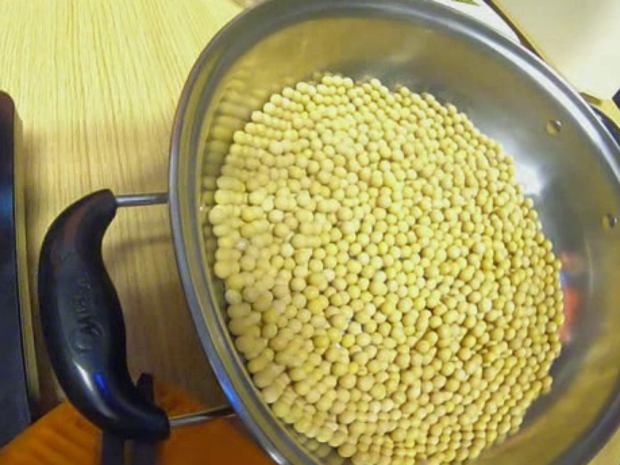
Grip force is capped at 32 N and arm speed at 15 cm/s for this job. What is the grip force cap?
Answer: The grip force cap is 32 N.
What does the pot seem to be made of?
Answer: Shiny metal, likely stainless steel
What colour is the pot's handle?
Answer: Black
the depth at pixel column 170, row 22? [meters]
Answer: 0.231 meters
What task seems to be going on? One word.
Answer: Cooking
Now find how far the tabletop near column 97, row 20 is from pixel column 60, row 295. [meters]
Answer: 0.221 meters
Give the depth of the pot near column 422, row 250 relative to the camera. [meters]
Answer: 0.200 meters
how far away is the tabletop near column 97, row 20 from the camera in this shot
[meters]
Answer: 0.213 meters
